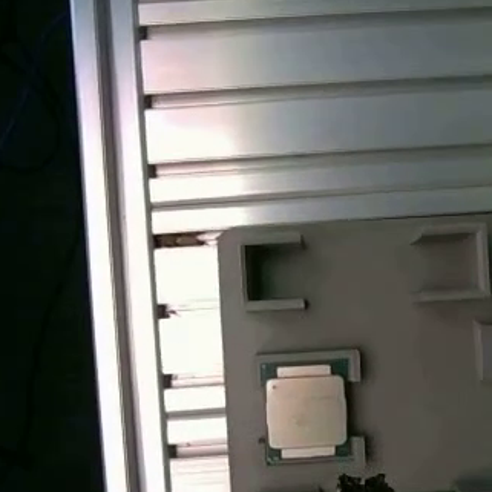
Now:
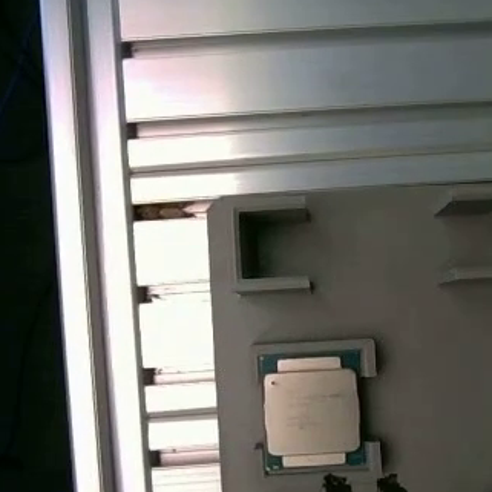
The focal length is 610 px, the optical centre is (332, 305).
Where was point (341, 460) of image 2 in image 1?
[331, 452]
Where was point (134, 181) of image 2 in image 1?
[154, 214]
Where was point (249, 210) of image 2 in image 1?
[253, 243]
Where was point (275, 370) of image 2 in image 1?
[275, 376]
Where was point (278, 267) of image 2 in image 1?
[277, 289]
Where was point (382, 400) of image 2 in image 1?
[366, 402]
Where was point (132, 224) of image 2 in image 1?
[153, 251]
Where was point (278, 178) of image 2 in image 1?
[277, 212]
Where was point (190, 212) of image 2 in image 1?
[203, 240]
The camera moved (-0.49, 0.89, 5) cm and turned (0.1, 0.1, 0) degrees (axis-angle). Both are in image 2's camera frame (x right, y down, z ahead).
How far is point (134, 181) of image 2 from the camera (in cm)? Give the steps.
In image 1: (154, 214)
Lens distortion: small
With the camera's turn undone = (154, 214) rotated by (-0.1, -0.1, 0) degrees = (153, 215)
Disparity in y = 215 - 181 = 34 px
Pixels from centre = 215 - 305 = -90 px
Depth = (focal length * move down - pixels from centre * move ahead) / disparity = (610 * 0.89 - (-90) * 5) / 34 = (542.9 - (-450)) / 34 = 992.9 / 34 = 29.2 cm
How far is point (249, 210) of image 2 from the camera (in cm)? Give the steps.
In image 1: (253, 243)
Lens distortion: small
With the camera's turn undone = (253, 243) rotated by (-0.1, -0.1, 0) degrees = (252, 244)
Disparity in y = 244 - 210 = 34 px
Pixels from centre = 244 - 305 = -61 px
Depth = (focal length * move down - pixels from centre * move ahead) / disparity = (610 * 0.89 - (-61) * 5) / 34 = (542.9 - (-305)) / 34 = 847.9 / 34 = 24.9 cm
